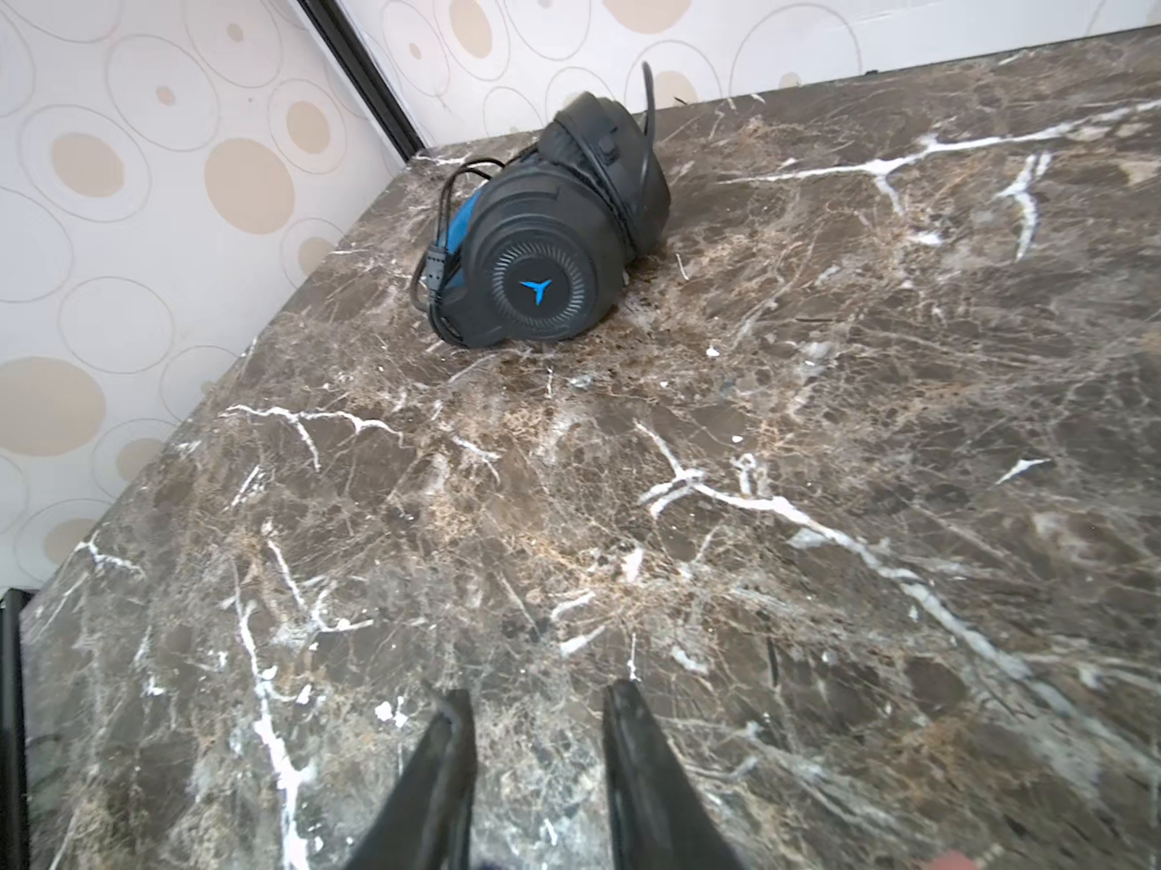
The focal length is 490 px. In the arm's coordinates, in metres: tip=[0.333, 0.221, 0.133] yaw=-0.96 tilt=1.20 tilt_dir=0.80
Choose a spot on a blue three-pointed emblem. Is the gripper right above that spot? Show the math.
Blue three-pointed emblem: pixel (537, 288)
Going straight down, the gripper lands at: (685, 776)
Gap right in the picture ≈ -0.030 m
Gap up in the picture ≈ 0.224 m
Picture right, in the arm's axes = (cos(yaw), sin(yaw)) = (cos(-0.96), sin(-0.96)) = (0.574, -0.819)
Picture up, in the arm's axes = (-sin(yaw), cos(yaw)) = (0.819, 0.574)
Move = gap right · picture right + gap up · picture up = -0.030 · (0.574, -0.819) + 0.224 · (0.819, 0.574) = (0.166, 0.153) m
New position = tip + move = (0.333, 0.221) + (0.166, 0.153) = (0.499, 0.374) m
Distance to move = √(0.166² + 0.153²) = 0.226 m
Lined up (within 0.02 m)? 0.226 ≥ 0.02, so no
